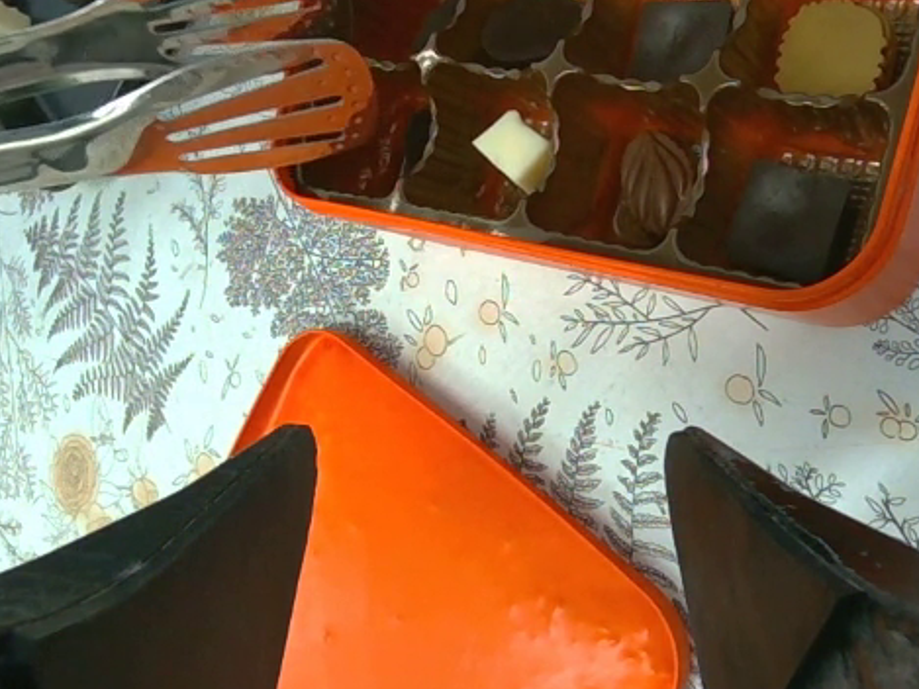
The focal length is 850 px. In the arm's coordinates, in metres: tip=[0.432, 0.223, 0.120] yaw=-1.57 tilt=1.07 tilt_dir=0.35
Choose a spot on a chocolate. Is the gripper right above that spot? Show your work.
Chocolate: pixel (788, 231)
Where the gripper would land: (703, 434)
Error right in the image ≈ 0.031 m
Error up in the image ≈ 0.052 m
Image right, in the arm's axes = (cos(yaw), sin(yaw)) = (cos(-1.57), sin(-1.57)) = (0.001, -1.000)
Image up, in the arm's axes = (-sin(yaw), cos(yaw)) = (1.000, 0.001)
Move = error right · image right + error up · image up = 0.031 · (0.001, -1.000) + 0.052 · (1.000, 0.001) = (0.052, -0.031) m
Target = tip + move = (0.432, 0.223) + (0.052, -0.031) = (0.484, 0.192) m
Distance to move = √(0.052² + (-0.031)²) = 0.061 m
Lined up (within 0.02 m)? 0.061 ≥ 0.02, so no
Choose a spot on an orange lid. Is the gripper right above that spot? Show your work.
Orange lid: pixel (483, 672)
Where the gripper would land: (703, 434)
Error right in the image ≈ -0.076 m
Error up in the image ≈ -0.078 m
Image right, in the arm's axes = (cos(yaw), sin(yaw)) = (cos(-1.57), sin(-1.57)) = (0.001, -1.000)
Image up, in the arm's axes = (-sin(yaw), cos(yaw)) = (1.000, 0.001)
Move = error right · image right + error up · image up = -0.076 · (0.001, -1.000) + (-0.078) · (1.000, 0.001) = (-0.078, 0.076) m
Target = tip + move = (0.432, 0.223) + (-0.078, 0.076) = (0.354, 0.299) m
Distance to move = √((-0.078)² + 0.076²) = 0.109 m
Lined up (within 0.02 m)? 0.109 ≥ 0.02, so no
